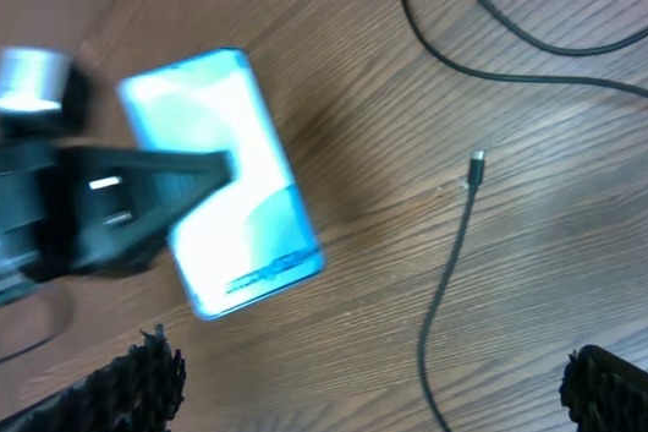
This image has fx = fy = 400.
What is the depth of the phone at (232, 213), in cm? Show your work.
Actual span ≈ 15.0 cm
Edge pixels: (177, 62), (264, 298)
Span in the image = √((264 - 177)² + (298 - 62)²) = 252 px
Depth = focal length × actual span / span in the image = 400 × 15.0 / 252 = 23.8 cm
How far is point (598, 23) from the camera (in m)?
0.28
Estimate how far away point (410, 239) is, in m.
0.36
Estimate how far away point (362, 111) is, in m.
0.36
